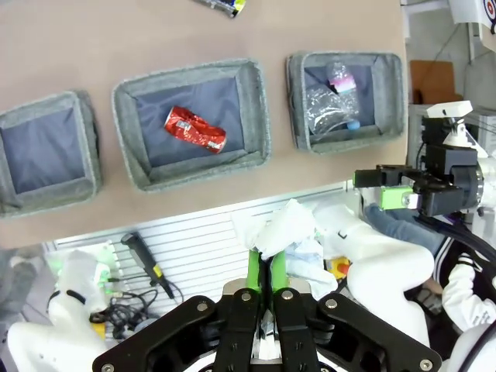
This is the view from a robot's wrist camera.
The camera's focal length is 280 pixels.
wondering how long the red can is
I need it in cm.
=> 12.4
